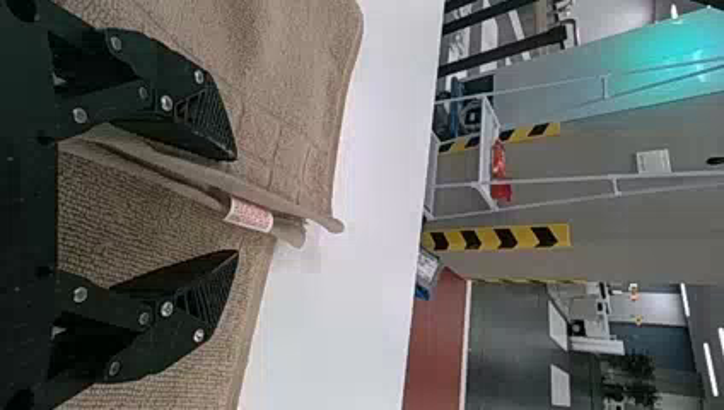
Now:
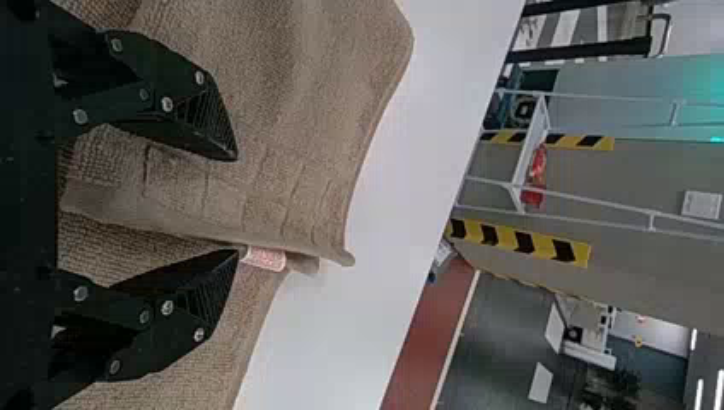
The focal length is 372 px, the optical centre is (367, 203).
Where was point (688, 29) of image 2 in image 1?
[593, 28]
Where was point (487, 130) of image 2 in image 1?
[443, 142]
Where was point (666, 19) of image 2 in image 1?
[572, 23]
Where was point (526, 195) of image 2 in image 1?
[496, 190]
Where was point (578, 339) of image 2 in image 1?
[582, 332]
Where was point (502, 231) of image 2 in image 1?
[482, 232]
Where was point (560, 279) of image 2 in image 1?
[549, 266]
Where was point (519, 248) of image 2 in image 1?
[503, 244]
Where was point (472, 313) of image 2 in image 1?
[474, 326]
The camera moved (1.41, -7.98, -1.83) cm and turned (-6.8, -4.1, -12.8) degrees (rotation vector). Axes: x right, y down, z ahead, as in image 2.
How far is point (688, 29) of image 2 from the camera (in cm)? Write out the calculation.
Same point in image 1: (593, 28)
Lens distortion: small
Corrected for the turn = (593, 28) rotated by (6.8, 4.1, 12.8) degrees = (689, 25)
Shift in y = 25 - 29 = -4 px, too small to triangulate
Depth by eye ~ 725.9 cm
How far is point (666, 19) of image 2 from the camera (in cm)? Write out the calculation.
Same point in image 1: (572, 23)
Lens distortion: small
Corrected for the turn = (572, 23) rotated by (6.8, 4.1, 12.8) degrees = (667, 15)
Shift in y = 15 - 19 = -4 px, too small to triangulate
Depth by eye ~ 728.3 cm
